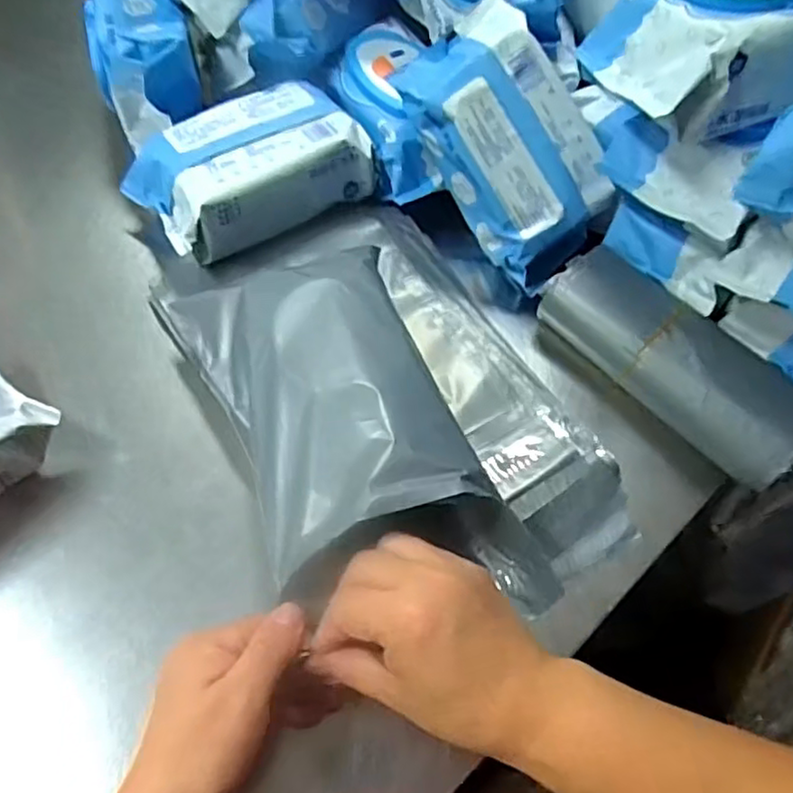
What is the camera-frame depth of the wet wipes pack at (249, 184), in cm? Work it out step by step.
Edge pixels: (145, 208), (354, 119)
True span across the line of sight ≈ 18.6 cm
Span in the image = sqrt((354 - 145)^2 + (208 - 119)^2) = 227 px
Focal length ≈ 670 px
Depth = focal length * true span / span in the image = 670 * 18.6 / 227 = 54.9 cm
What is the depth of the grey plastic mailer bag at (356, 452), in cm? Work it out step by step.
Edge pixels: (170, 269), (557, 597)
True span across the line of sight ≈ 31.7 cm
Span in the image = sqrt((557 - 170)^2 + (597 - 269)^2) = 507 px
Depth = focal length * true span / span in the image = 670 * 31.7 / 507 = 41.9 cm
